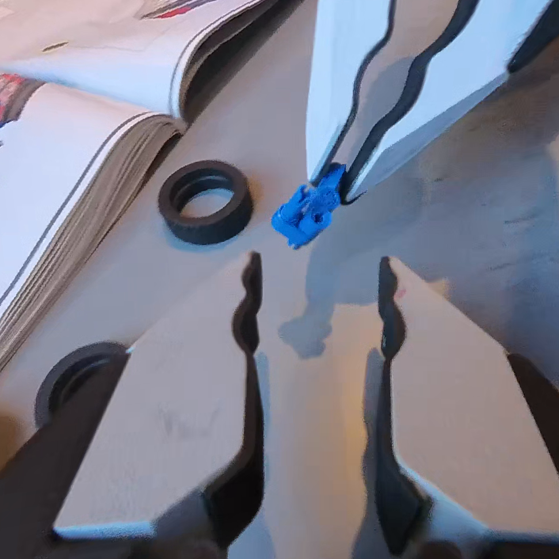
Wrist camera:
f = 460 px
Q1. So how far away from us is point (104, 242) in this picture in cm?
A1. 23.5 cm

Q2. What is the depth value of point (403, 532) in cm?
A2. 7.2 cm

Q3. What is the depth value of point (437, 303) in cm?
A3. 10.5 cm

